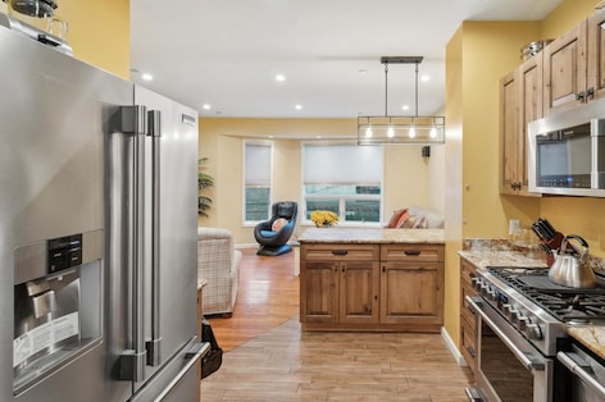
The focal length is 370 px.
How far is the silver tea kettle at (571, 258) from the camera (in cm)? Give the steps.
Edges: (571, 235), (571, 288)
Actual size ≈ 28.3 cm
Size in the image = 288 - 235 = 53 px
Depth = focal length * actual size / size in the image = 370 * 28.3 / 53 = 197.6 cm
